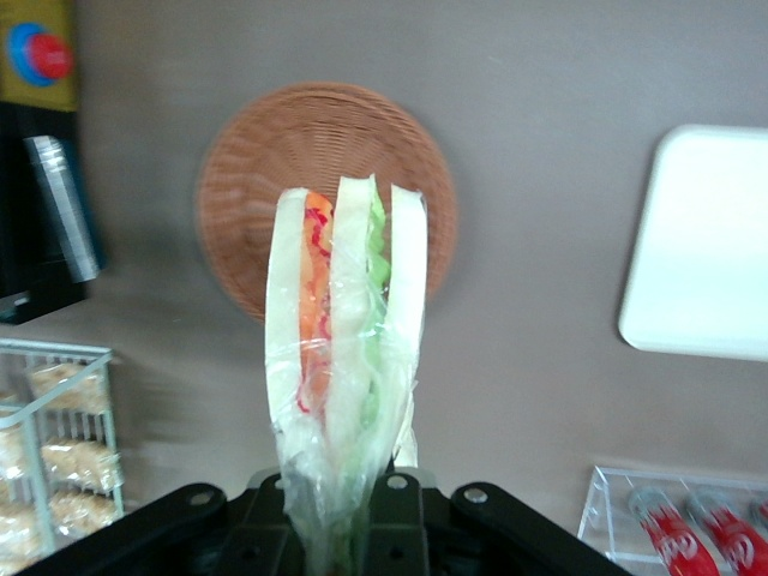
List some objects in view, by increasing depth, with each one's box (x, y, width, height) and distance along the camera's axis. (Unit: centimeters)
- black yellow device: [0, 0, 103, 324], 53.5 cm
- round brown wicker basket: [197, 83, 260, 237], 54.0 cm
- white wire basket: [0, 338, 124, 218], 56.0 cm
- white plastic tray: [619, 125, 149, 236], 56.4 cm
- red soda bottle: [629, 487, 90, 89], 57.3 cm
- red soda bottle: [688, 491, 80, 85], 57.5 cm
- plastic wrapped bread: [29, 364, 80, 50], 63.4 cm
- plastic wrapped bread: [41, 438, 81, 54], 64.6 cm
- plastic wrapped bread: [50, 491, 69, 47], 65.5 cm
- white wire basket: [577, 467, 191, 109], 68.0 cm

